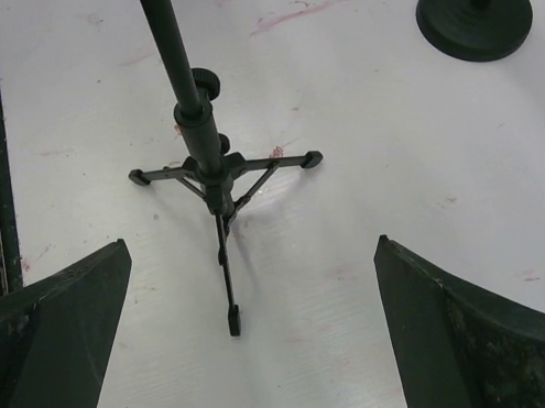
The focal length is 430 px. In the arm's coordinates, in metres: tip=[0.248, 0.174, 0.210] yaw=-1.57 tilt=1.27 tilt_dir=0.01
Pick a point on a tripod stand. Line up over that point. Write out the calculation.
Tripod stand: pixel (208, 173)
Where the gripper would land: (266, 321)
Gap right in the image ≈ -0.032 m
Gap up in the image ≈ 0.075 m
Image right, in the arm's axes = (cos(yaw), sin(yaw)) = (cos(-1.57), sin(-1.57)) = (0.001, -1.000)
Image up, in the arm's axes = (-sin(yaw), cos(yaw)) = (1.000, 0.001)
Move = gap right × image right + gap up × image up = -0.032 × (0.001, -1.000) + 0.075 × (1.000, 0.001) = (0.075, 0.032) m
Target = tip + move = (0.248, 0.174) + (0.075, 0.032) = (0.323, 0.206) m
Length of the move = √(0.075² + 0.032²) = 0.082 m
Lined up to begin with (within 0.02 m)? 0.082 ≥ 0.02, so no
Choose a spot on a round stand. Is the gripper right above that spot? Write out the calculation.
Round stand: pixel (466, 32)
Where the gripper would land: (266, 321)
Gap right in the image ≈ 0.193 m
Gap up in the image ≈ 0.263 m
Image right, in the arm's axes = (cos(yaw), sin(yaw)) = (cos(-1.57), sin(-1.57)) = (0.001, -1.000)
Image up, in the arm's axes = (-sin(yaw), cos(yaw)) = (1.000, 0.001)
Move = gap right × image right + gap up × image up = 0.193 × (0.001, -1.000) + 0.263 × (1.000, 0.001) = (0.263, -0.193) m
Target = tip + move = (0.248, 0.174) + (0.263, -0.193) = (0.511, -0.019) m
Length of the move = √(0.263² + (-0.193)²) = 0.326 m
Lined up (within 0.02 m)? 0.326 ≥ 0.02, so no
